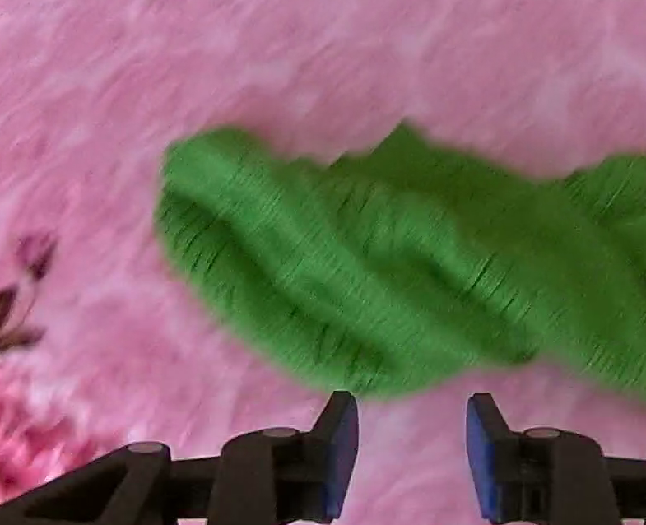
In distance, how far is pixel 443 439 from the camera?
0.39m

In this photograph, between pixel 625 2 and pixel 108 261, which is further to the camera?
pixel 625 2

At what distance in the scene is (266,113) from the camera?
0.53m

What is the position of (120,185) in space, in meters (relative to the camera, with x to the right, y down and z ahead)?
(-0.168, -0.062, 0.491)

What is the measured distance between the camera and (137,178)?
19.47 inches

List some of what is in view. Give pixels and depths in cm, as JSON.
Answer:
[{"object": "bright green ribbed garment", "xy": [437, 260], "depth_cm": 35.3}, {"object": "pink bedspread", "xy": [346, 4], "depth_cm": 58.8}]

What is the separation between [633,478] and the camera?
0.08 m

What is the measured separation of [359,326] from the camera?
0.38 meters

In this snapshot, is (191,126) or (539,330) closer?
(539,330)

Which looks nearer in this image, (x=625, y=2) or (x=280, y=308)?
(x=280, y=308)

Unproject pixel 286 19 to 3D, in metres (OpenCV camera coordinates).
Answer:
(-0.041, -0.237, 0.578)

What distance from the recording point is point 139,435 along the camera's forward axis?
1.300 ft

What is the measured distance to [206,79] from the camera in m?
0.54

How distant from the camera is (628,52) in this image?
56.3cm

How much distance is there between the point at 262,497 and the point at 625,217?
39.3 centimetres

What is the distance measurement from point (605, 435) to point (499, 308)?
135 mm

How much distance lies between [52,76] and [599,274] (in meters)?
0.51

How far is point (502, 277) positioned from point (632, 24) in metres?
0.42
